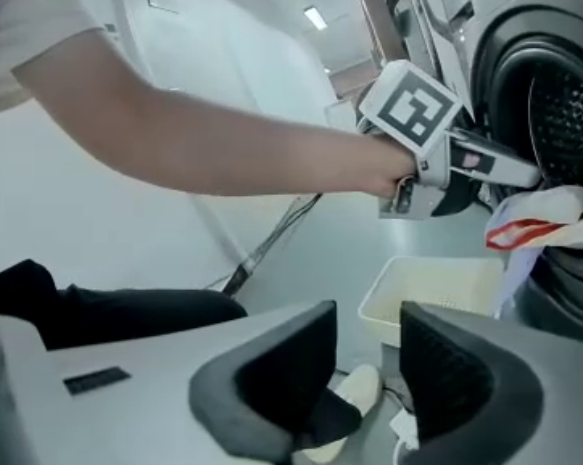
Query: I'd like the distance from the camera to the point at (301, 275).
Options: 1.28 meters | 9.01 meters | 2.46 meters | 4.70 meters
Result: 1.28 meters
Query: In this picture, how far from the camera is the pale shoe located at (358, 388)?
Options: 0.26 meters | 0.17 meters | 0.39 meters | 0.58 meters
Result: 0.58 meters
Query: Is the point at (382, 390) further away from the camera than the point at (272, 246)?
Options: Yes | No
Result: No
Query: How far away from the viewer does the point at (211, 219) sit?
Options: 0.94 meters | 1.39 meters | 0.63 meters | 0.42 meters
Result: 1.39 meters
